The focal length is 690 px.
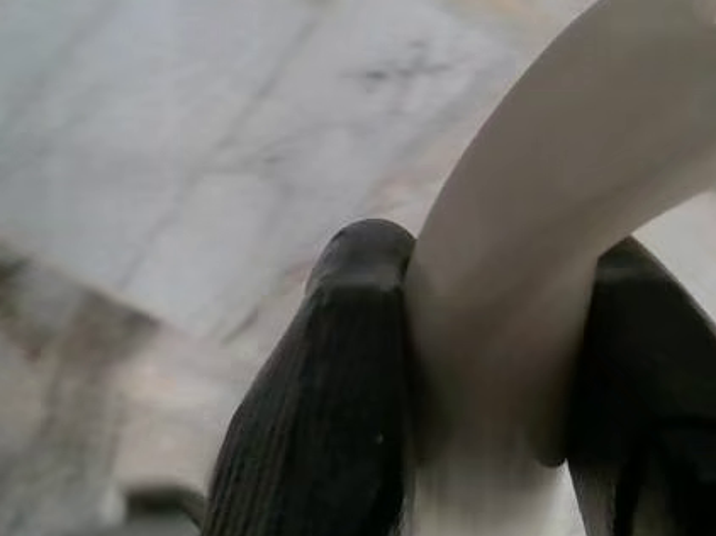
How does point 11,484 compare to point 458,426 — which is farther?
point 11,484

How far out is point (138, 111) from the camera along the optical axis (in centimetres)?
66.3

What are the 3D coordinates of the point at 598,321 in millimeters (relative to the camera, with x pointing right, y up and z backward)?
(23, -5, -66)

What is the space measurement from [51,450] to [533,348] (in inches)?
25.85

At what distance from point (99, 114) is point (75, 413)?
0.925 ft

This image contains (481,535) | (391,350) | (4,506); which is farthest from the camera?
(4,506)

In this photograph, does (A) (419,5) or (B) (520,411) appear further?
(A) (419,5)

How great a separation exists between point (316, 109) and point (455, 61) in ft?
0.514

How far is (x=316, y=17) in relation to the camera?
691 mm

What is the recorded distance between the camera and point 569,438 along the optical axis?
77 millimetres

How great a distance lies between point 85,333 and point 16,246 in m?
0.106

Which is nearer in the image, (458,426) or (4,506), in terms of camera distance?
(458,426)

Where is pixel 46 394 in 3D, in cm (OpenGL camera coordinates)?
(-28.3, -11.4, -63.7)

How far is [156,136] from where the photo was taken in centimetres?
66.2

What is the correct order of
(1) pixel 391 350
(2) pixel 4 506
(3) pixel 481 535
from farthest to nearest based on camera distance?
(2) pixel 4 506 → (3) pixel 481 535 → (1) pixel 391 350

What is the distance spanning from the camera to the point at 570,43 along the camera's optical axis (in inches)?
2.55

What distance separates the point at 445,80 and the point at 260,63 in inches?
7.50

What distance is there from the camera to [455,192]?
68mm

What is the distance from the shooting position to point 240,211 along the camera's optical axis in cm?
66.2

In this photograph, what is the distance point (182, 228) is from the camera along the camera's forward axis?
0.657 m

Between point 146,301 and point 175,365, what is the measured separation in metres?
0.066

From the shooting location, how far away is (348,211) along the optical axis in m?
0.668

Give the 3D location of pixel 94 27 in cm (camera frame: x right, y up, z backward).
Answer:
(-26.5, 24.1, -66.9)
